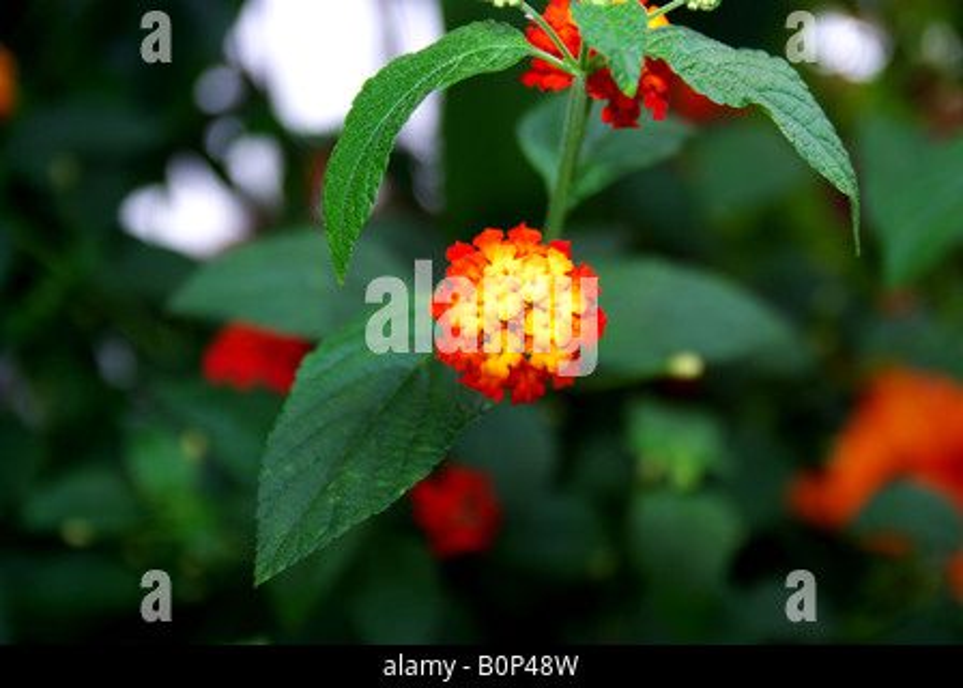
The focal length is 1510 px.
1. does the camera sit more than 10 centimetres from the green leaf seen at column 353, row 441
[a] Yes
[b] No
a
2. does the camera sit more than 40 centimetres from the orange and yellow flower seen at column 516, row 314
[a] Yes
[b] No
b
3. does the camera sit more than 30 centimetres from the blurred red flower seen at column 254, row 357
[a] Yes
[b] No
a
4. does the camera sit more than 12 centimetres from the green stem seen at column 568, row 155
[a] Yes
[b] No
a
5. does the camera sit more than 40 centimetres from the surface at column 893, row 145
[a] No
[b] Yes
b
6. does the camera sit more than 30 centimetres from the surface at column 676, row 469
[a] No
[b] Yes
b
